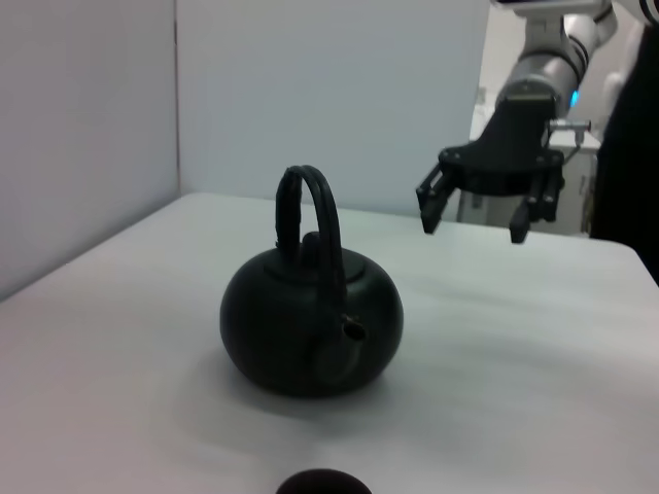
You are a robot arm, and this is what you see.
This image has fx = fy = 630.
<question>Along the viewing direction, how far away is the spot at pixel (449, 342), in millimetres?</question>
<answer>524 mm.</answer>
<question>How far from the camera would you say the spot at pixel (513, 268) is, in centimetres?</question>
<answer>Close to 68.9 cm.</answer>
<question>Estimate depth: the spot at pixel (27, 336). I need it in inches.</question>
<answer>19.7 in.</answer>
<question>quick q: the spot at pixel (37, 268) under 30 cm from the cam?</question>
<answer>Nope</answer>
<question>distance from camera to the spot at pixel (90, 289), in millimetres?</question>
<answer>I'd say 586 mm.</answer>
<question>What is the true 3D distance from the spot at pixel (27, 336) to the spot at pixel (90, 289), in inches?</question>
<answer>It's about 3.6 in.</answer>
